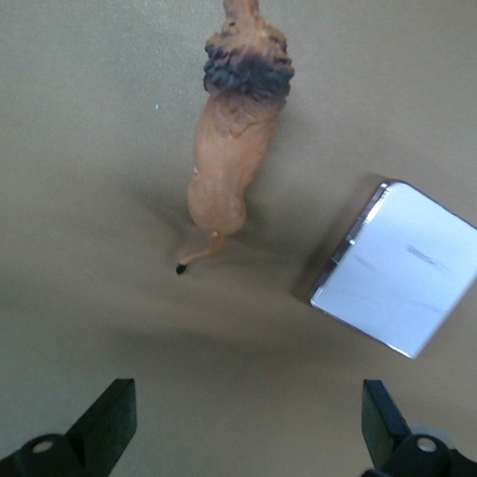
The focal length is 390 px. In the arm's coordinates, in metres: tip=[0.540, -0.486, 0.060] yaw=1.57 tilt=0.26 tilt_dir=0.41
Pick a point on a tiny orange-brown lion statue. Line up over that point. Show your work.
Tiny orange-brown lion statue: at (247, 67)
Where the gripper would land: (244, 309)
Error right in the image ~ 0.004 m
Error up in the image ~ 0.126 m
Image right, in the arm's axes = (cos(yaw), sin(yaw)) = (cos(1.57), sin(1.57)) = (0.001, 1.000)
Image up, in the arm's axes = (-sin(yaw), cos(yaw)) = (-1.000, 0.001)
Move = error right * image right + error up * image up = 0.004 * (0.001, 1.000) + 0.126 * (-1.000, 0.001) = (-0.126, 0.004) m
Goal = tip + move = (0.540, -0.486) + (-0.126, 0.004) = (0.414, -0.482) m
Length of the move = sqrt((-0.126)**2 + 0.004**2) = 0.126 m
Lined up before the move (within 0.02 m)? 0.126 >= 0.02, so no
